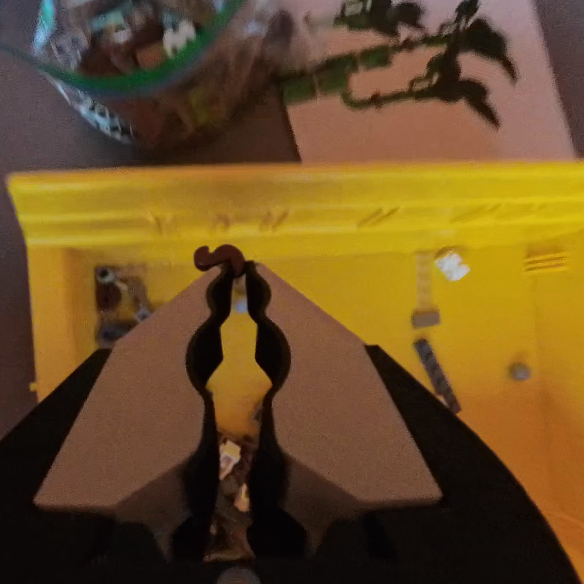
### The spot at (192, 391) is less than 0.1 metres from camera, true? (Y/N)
Y

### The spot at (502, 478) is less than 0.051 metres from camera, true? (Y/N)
N

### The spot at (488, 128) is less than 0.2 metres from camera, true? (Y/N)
N

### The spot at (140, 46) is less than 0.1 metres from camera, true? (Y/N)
N

